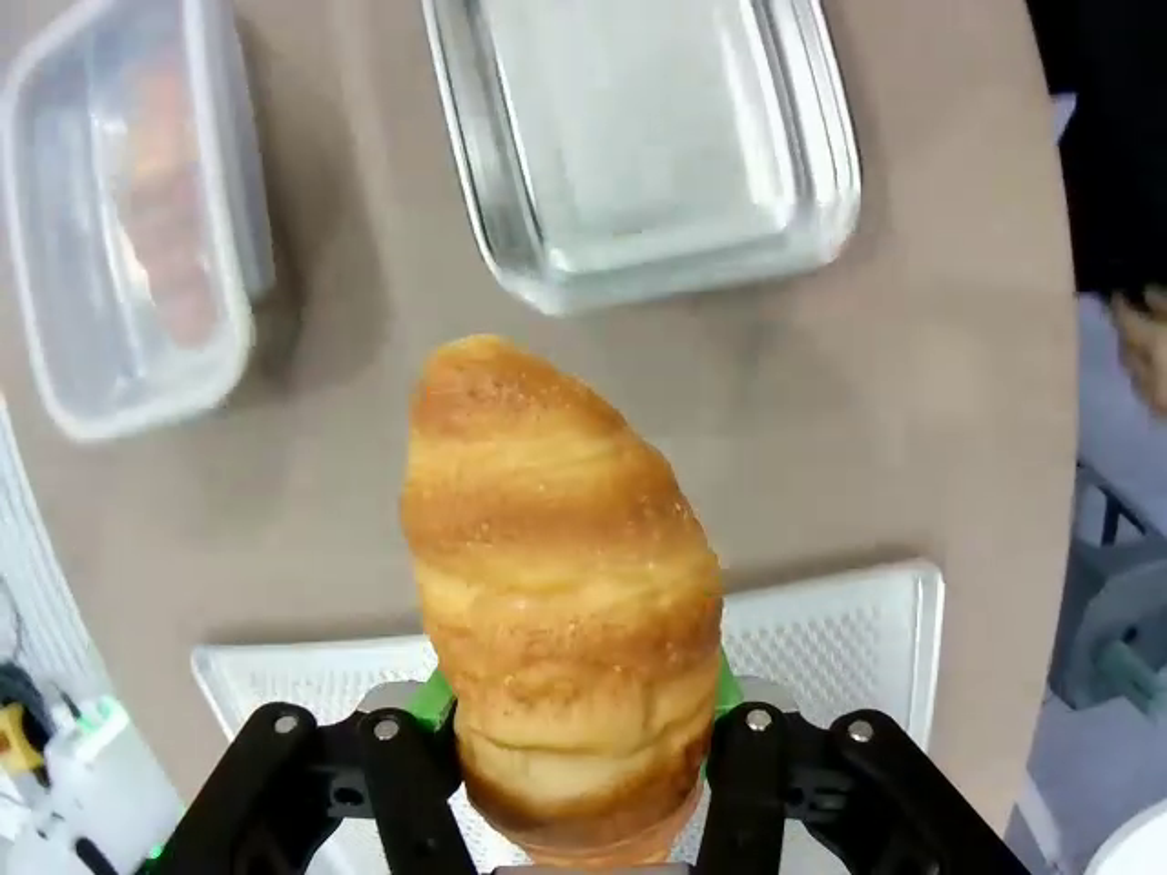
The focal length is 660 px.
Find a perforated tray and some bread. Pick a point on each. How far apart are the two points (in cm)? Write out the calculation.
Perforated tray: at (848, 642), depth ≈ 29.6 cm
Bread: at (566, 564), depth ≈ 9.3 cm
Difference across the image ≈ 15.3 cm
Depth difference = 29.6 - 9.3 = 20.3 cm
Total distance = sqrt(difference across the image^2 + depth difference^2) = sqrt(15.3^2 + 20.3^2) = 25.4 cm
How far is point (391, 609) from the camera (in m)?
0.31
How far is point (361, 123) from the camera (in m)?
0.25
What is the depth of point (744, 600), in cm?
28.9
